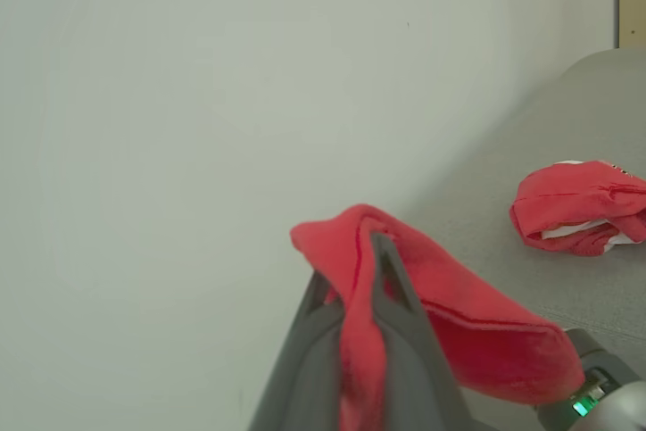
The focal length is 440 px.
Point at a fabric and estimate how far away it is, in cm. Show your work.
Pixel: (571, 194)
Opposite edges: (602, 161), (602, 253)
Apparent size = 253 - 161 = 92 px
Real size ≈ 10.0 cm
Depth = focal length · real size / apparent size = 440 · 10.0 / 92 = 47.8 cm
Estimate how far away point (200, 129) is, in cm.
53.2
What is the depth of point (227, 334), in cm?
59.7
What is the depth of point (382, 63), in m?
0.755
